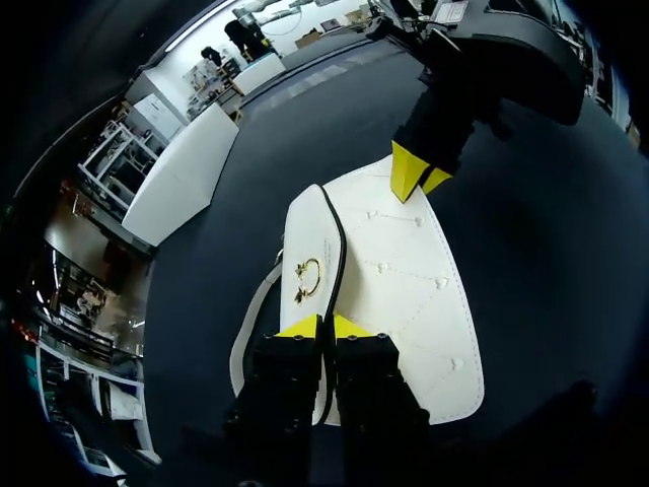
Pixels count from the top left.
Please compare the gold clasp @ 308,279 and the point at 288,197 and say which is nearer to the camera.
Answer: The gold clasp @ 308,279.
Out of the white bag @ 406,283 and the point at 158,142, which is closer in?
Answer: The white bag @ 406,283.
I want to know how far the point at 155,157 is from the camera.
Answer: About 274.7cm.
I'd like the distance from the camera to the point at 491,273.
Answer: About 14.6cm.
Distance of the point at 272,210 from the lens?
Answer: About 31.6cm.
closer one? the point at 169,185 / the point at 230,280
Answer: The point at 230,280.
